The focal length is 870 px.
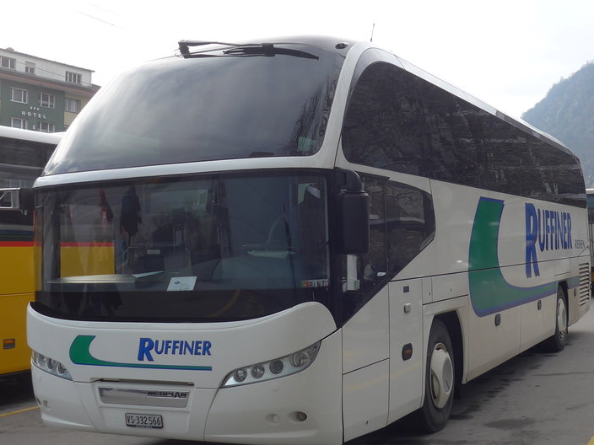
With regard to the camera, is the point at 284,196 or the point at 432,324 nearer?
the point at 284,196

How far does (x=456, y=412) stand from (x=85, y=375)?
4.01 metres

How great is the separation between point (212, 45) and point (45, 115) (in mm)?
65073

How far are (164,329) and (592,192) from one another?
21.2 m

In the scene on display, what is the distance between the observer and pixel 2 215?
10179mm

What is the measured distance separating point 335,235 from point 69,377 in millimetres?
2175

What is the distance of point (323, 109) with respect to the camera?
241 inches

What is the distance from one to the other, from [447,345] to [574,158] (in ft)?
29.4

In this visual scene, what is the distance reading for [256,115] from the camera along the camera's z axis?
6105 millimetres

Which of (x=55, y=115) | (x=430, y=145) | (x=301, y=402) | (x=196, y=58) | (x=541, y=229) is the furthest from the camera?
(x=55, y=115)

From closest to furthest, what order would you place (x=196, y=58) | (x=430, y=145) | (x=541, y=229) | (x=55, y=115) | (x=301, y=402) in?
(x=301, y=402) → (x=196, y=58) → (x=430, y=145) → (x=541, y=229) → (x=55, y=115)

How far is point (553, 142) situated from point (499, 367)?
4.19 m

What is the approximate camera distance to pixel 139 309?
6.06 metres

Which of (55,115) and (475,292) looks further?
(55,115)

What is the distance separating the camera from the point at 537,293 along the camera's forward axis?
11.7 metres

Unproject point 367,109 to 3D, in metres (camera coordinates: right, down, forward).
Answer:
(0.55, -0.87, 6.67)

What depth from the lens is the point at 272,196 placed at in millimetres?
5828

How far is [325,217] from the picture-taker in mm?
5880

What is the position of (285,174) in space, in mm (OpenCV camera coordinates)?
(-75, -321, 5822)

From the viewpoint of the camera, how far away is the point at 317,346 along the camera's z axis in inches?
227

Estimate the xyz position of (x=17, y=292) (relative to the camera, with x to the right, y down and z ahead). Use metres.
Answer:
(-3.21, 0.81, 10.17)

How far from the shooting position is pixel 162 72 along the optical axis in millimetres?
6758
